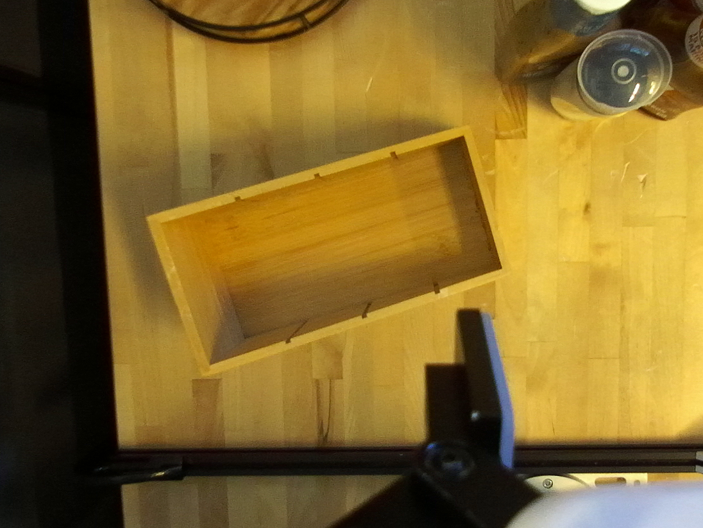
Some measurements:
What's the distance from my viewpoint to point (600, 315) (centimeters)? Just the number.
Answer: 59.4
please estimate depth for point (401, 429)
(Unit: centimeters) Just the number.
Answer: 62.3
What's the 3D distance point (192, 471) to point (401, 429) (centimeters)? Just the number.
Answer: 19.5
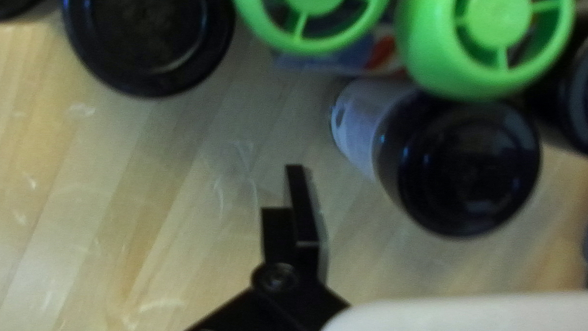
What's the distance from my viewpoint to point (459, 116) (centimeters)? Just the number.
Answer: 15.3
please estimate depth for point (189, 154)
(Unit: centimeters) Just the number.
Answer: 25.0
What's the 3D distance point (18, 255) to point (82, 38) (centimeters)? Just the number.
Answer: 16.7
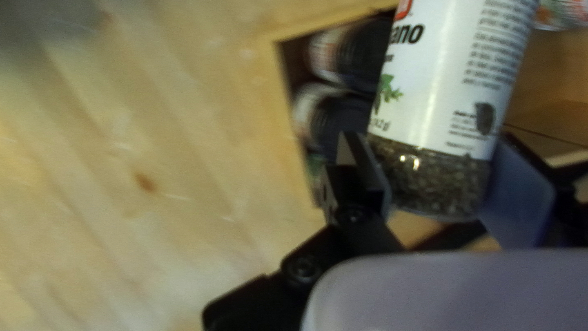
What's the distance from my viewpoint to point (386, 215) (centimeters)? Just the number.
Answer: 13.2
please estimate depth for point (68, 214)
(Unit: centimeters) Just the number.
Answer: 35.6
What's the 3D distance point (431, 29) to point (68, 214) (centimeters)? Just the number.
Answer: 33.2
